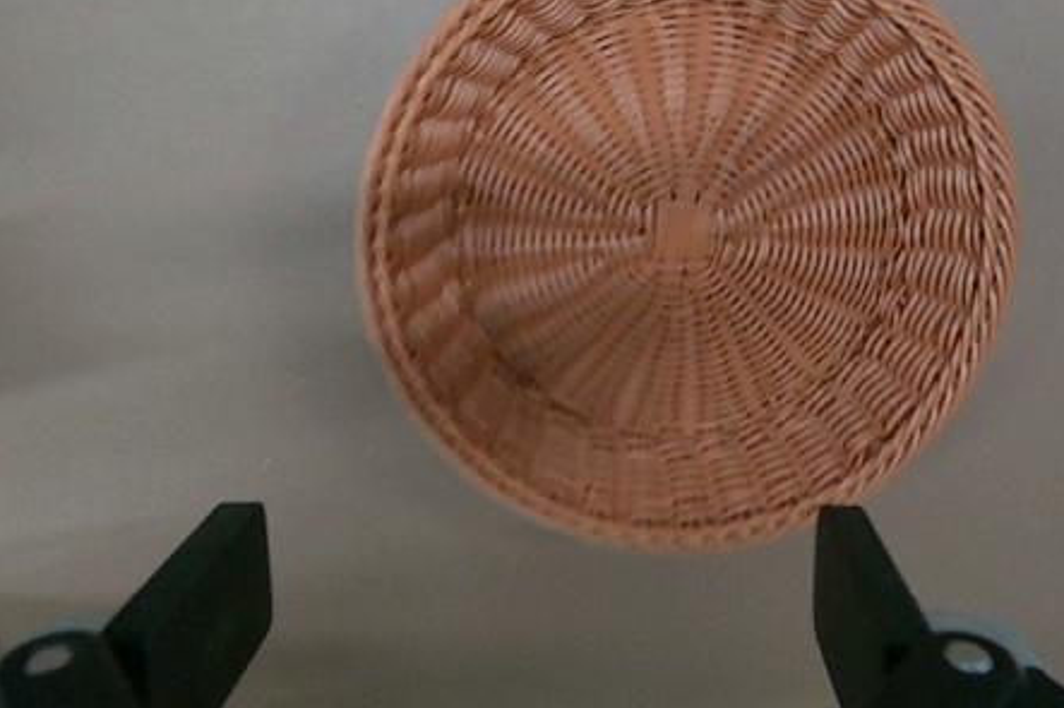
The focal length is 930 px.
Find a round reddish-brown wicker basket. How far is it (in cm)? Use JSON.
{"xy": [690, 214], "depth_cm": 45.3}
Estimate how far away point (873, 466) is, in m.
0.438
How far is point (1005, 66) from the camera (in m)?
0.457
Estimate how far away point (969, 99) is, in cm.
40.2
